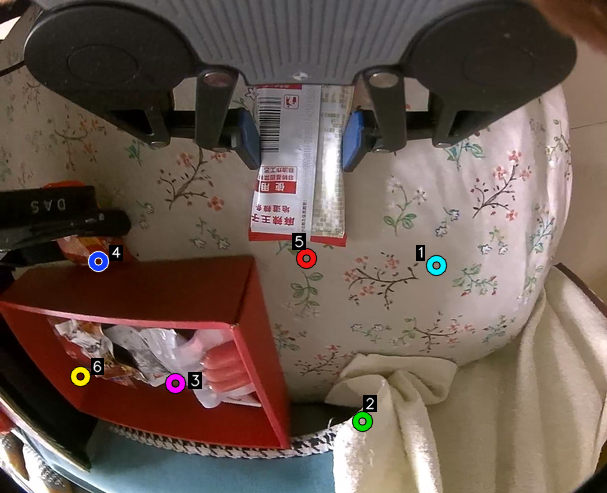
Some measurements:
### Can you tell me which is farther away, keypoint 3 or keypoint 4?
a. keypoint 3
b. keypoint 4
a. keypoint 3

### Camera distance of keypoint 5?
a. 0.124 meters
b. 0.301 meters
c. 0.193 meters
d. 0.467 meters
c. 0.193 meters

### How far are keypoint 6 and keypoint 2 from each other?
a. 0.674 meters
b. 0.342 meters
b. 0.342 meters

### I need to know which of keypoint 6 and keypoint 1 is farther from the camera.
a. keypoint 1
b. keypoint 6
b. keypoint 6

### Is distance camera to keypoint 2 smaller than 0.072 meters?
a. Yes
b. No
b. No

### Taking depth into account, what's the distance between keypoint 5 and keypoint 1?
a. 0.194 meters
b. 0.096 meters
b. 0.096 meters

